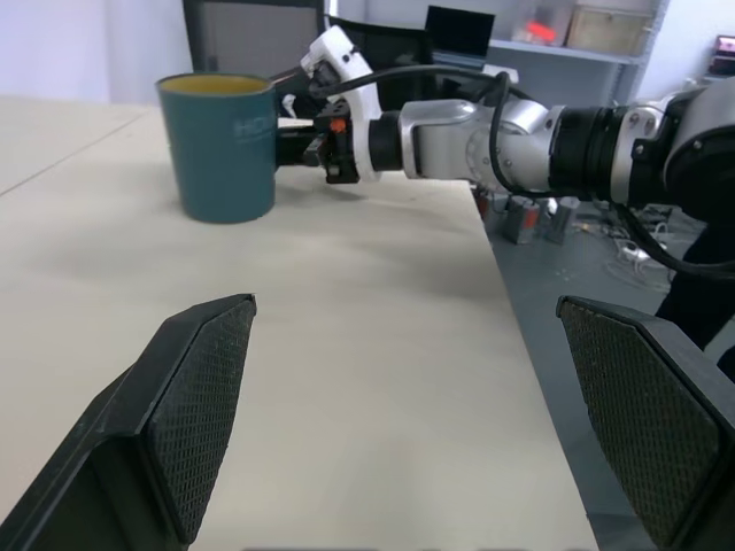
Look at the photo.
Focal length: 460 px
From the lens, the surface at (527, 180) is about 320 mm away.
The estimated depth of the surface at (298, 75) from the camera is 358 mm.
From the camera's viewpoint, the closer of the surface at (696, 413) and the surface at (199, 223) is the surface at (696, 413).
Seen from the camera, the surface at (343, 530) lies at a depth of 163 mm.
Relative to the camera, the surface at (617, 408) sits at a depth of 78 mm.
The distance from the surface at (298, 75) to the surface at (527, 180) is 196 mm.
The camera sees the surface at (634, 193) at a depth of 284 mm.
